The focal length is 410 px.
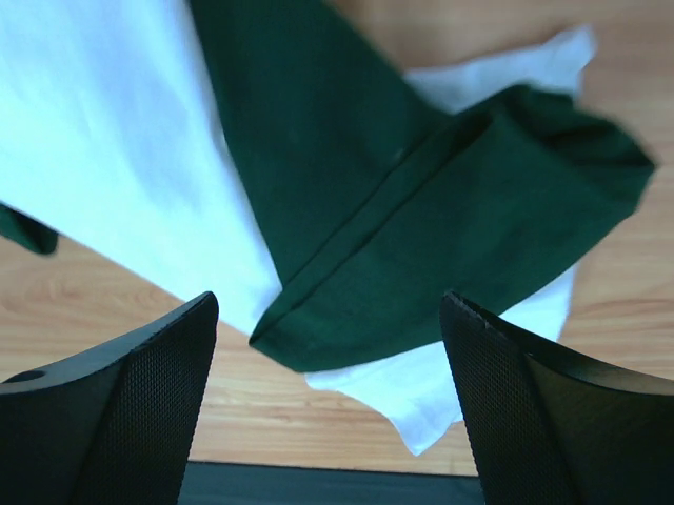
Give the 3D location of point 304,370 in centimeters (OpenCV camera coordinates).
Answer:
(-1.6, 6.9, 23.3)

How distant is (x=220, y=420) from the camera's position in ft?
1.061

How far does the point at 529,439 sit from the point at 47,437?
0.289 feet

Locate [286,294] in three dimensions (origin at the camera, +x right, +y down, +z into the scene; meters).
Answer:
(-0.023, 0.022, 0.211)

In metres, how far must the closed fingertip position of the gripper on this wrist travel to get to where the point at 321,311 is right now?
0.061

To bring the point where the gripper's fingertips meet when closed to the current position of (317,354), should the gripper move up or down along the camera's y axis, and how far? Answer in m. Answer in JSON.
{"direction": "down", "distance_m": 0.037}

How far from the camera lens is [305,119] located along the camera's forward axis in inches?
6.78

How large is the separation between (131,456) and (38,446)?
0.101 feet

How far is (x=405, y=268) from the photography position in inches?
7.45

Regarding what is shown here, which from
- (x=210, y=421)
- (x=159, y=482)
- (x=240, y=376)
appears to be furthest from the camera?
(x=210, y=421)

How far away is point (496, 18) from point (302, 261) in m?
0.143

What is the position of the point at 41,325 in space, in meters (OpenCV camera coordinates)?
(-0.216, 0.056, 0.300)

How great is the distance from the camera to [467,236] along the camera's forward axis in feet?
0.583

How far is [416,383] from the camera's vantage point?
10.87 inches

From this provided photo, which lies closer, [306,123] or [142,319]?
[306,123]

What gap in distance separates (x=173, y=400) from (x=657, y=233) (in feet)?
0.811

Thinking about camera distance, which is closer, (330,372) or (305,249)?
(305,249)

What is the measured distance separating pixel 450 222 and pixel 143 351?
0.429 feet

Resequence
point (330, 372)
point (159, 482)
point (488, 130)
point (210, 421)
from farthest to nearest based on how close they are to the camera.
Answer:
point (210, 421) → point (330, 372) → point (488, 130) → point (159, 482)

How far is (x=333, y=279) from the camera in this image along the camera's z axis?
200 mm

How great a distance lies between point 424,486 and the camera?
1.076 ft

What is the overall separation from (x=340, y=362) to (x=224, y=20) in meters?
0.174

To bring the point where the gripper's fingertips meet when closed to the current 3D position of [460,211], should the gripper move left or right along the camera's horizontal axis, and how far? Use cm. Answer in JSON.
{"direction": "right", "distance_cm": 5.6}

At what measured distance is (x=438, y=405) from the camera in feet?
0.912

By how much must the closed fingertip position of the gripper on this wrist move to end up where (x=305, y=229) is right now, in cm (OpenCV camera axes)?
(-1.1, -3.0, 4.5)

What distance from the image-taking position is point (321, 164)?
17.8cm
